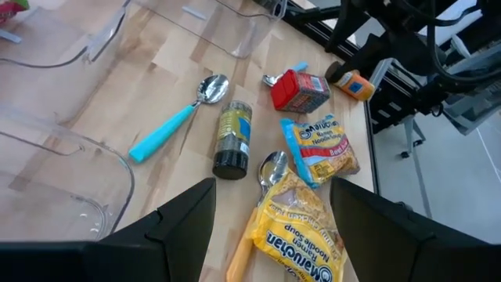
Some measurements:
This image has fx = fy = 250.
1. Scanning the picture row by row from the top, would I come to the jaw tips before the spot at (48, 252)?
Yes.
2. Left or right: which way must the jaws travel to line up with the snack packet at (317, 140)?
The answer is right.
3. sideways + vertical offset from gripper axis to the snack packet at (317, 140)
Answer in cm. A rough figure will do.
Move 9 centimeters to the right and 8 centimeters down.
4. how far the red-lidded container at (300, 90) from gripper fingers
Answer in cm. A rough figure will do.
Around 33 centimeters, I'd say.
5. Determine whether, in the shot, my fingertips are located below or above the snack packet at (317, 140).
In the shot, the fingertips are below the snack packet at (317, 140).
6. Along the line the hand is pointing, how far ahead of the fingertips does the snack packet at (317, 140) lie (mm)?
Looks like 293 millimeters.
